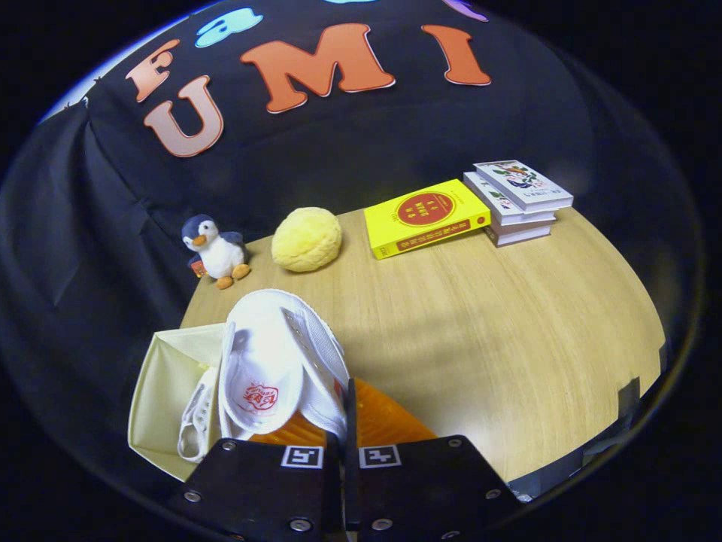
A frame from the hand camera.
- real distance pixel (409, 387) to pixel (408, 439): 0.272 meters
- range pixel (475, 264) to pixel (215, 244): 0.604 meters
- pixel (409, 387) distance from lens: 0.315 meters
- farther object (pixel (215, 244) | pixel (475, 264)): pixel (215, 244)
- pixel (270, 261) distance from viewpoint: 0.626 meters
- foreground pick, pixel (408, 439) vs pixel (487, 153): pixel (408, 439)
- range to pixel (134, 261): 0.684 meters
